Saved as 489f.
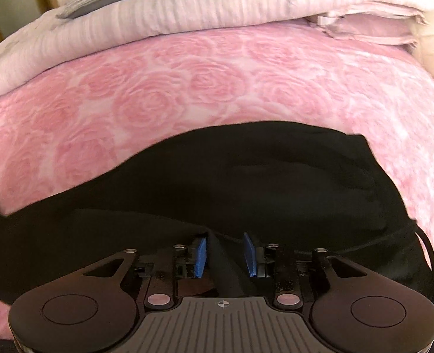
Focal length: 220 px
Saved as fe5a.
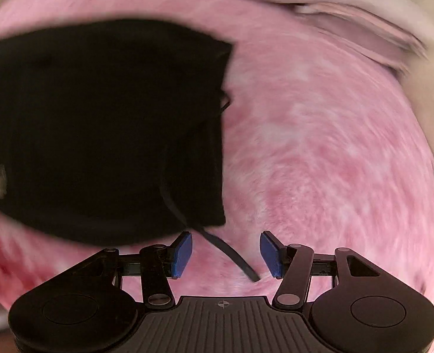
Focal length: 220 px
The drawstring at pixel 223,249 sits 202 millimeters from the camera.
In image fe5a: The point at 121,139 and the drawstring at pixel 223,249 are 151 millimeters apart.
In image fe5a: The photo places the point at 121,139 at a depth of 210 millimeters.
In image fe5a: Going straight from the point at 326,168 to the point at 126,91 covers 286 millimeters.
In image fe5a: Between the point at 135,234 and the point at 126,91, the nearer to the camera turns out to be the point at 135,234.
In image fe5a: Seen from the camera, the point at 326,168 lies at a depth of 287 millimeters.
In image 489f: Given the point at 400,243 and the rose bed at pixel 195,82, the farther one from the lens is the rose bed at pixel 195,82.
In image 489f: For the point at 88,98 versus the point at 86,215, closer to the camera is the point at 86,215.
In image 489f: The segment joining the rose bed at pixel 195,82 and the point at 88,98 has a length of 200 millimeters.
